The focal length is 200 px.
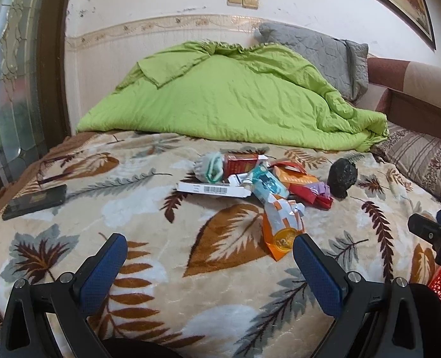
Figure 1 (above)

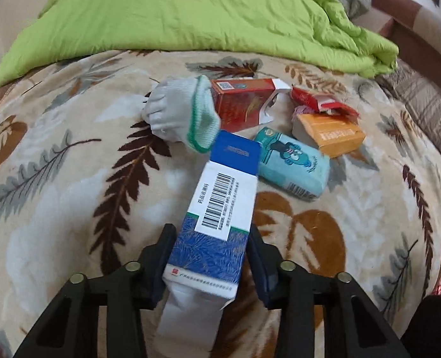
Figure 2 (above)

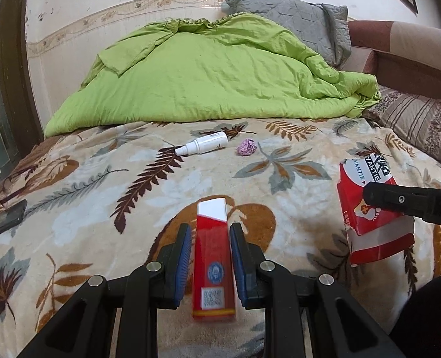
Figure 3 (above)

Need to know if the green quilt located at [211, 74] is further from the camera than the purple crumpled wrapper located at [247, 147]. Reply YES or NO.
YES

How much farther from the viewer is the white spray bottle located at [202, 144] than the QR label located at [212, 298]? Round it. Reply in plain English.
By about 26 cm.

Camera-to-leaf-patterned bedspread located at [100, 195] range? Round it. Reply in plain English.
About 24 cm.

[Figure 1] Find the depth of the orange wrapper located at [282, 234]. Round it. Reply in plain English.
Estimated at 22 cm.

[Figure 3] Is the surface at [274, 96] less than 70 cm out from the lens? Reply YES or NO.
YES

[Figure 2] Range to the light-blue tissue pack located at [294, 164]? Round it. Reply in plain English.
I'd say 15 cm.

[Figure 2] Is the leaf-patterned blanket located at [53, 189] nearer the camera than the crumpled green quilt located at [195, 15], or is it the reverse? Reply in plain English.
Going with the leaf-patterned blanket.

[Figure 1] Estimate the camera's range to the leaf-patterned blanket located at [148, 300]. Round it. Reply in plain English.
Around 16 cm.

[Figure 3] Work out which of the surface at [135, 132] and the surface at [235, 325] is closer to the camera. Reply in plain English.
Going with the surface at [235, 325].

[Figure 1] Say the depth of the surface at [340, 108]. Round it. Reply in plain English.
About 67 cm.

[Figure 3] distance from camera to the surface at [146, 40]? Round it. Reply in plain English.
Close to 53 cm.

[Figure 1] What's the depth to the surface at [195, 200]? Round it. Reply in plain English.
It's about 32 cm away.

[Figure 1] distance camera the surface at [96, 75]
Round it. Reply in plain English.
Roughly 85 cm from the viewpoint.

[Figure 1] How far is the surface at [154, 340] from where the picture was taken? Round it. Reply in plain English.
Looks like 13 cm.

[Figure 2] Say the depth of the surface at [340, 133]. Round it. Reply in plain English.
I'd estimate 19 cm.

